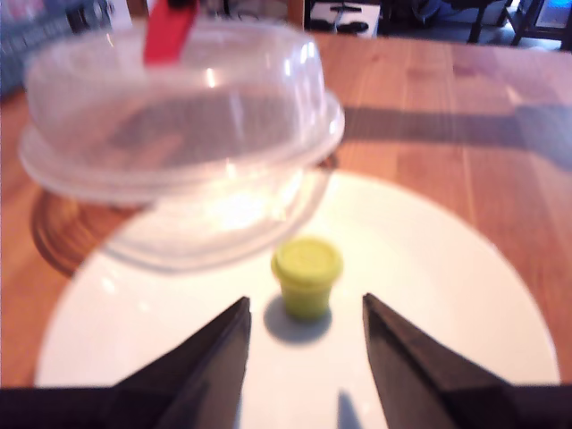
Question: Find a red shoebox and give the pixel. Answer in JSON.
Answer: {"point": null}

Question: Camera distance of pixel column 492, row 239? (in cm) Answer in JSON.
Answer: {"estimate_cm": 23.7}

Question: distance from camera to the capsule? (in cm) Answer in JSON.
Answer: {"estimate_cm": 16.5}

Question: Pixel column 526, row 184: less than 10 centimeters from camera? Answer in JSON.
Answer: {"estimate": false}

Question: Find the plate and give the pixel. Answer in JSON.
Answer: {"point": [430, 285]}

